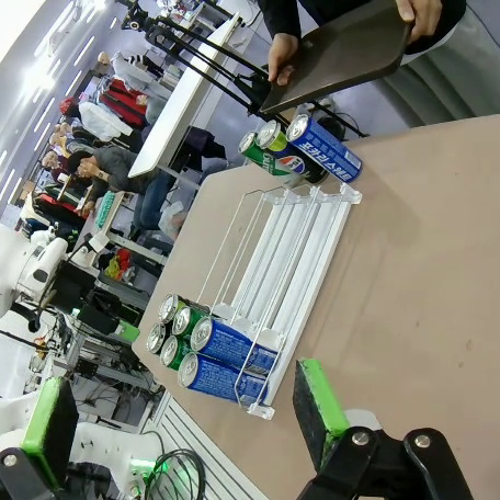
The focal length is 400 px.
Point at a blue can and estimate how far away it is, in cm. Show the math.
Location: (214, 339)
Endpoints: (227, 363), (239, 332)
Apparent size = √((239 - 227)² + (363 - 332)²) = 33 px
Real size ≈ 4.7 cm
Distance from the camera = focal length × real size / apparent size = 400 × 4.7 / 33 = 57.0 cm
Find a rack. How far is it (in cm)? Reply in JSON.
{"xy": [286, 229], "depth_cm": 72.3}
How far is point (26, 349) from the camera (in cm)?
289.0
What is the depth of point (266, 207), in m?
0.831
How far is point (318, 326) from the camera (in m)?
0.565
